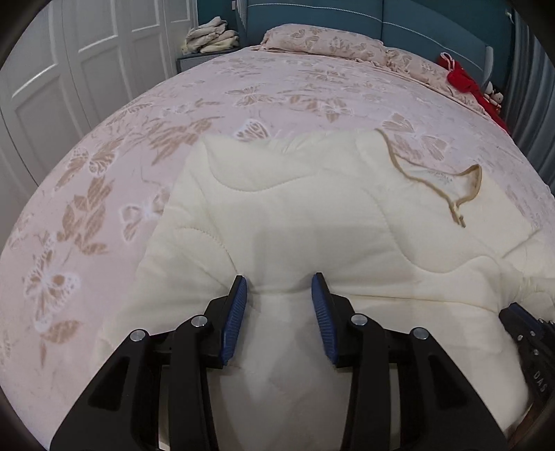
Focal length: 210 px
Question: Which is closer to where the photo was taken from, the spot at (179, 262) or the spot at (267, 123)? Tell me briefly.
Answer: It's the spot at (179, 262).

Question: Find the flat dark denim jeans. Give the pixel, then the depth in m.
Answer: I'd need a view that shows the flat dark denim jeans, and this one doesn't.

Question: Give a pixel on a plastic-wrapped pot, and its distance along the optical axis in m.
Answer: The camera can't see the plastic-wrapped pot from here.

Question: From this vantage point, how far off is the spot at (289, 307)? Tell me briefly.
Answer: The depth is 0.113 meters.

